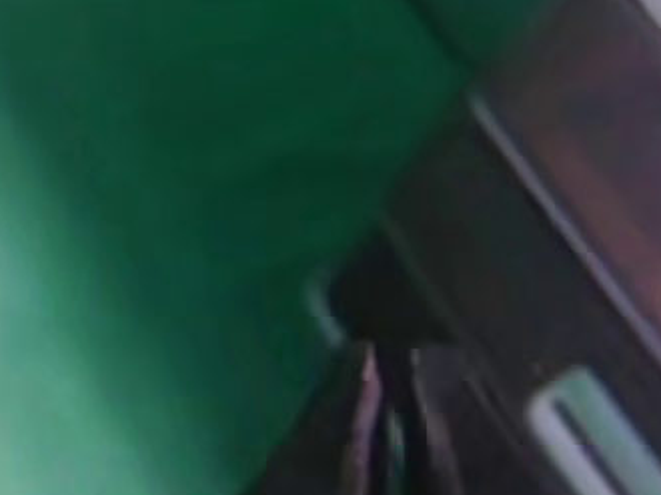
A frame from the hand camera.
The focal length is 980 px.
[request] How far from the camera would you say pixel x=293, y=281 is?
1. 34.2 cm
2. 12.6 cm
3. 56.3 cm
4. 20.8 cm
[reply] 3
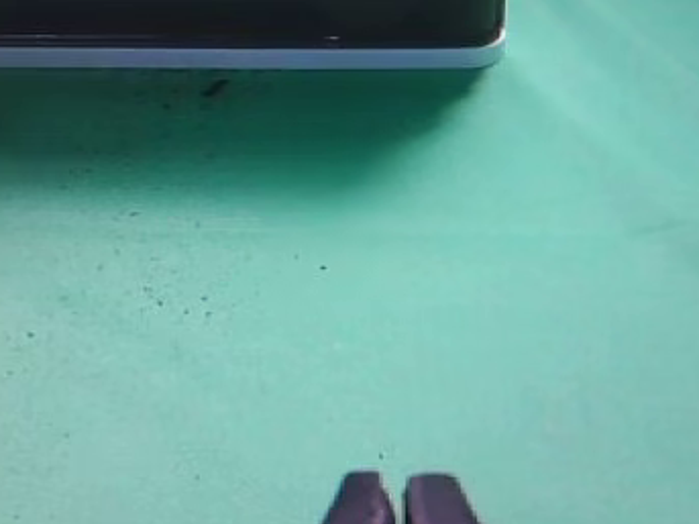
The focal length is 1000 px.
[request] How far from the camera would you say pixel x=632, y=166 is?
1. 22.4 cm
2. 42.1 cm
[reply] 2
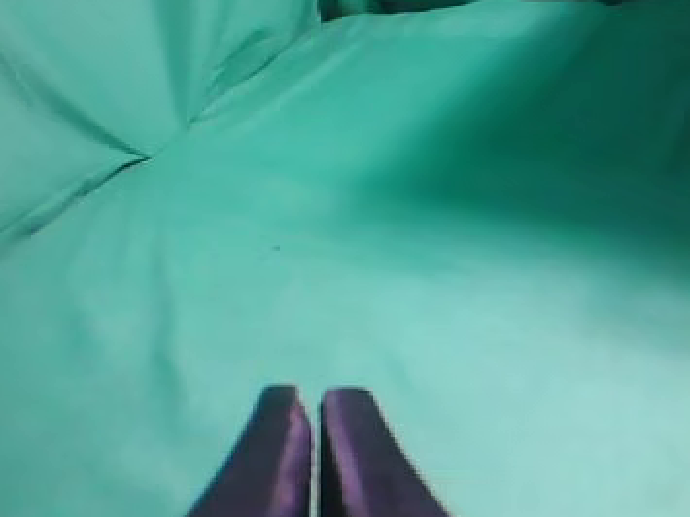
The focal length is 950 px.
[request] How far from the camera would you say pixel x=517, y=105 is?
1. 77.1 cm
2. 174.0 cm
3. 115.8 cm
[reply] 1
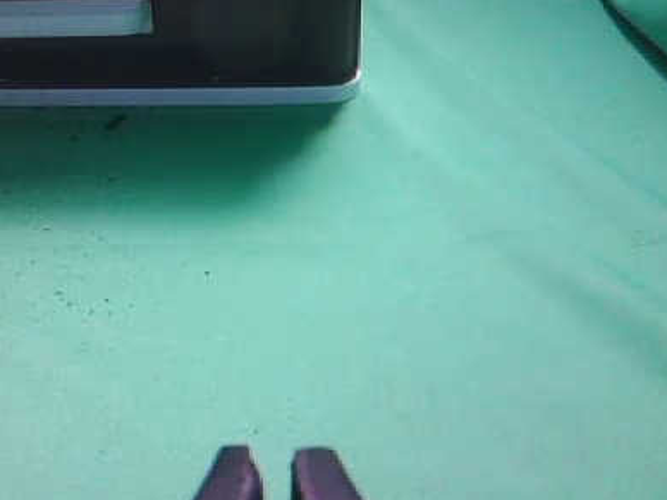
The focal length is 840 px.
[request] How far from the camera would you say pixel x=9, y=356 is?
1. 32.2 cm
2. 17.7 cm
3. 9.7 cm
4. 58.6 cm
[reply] 1
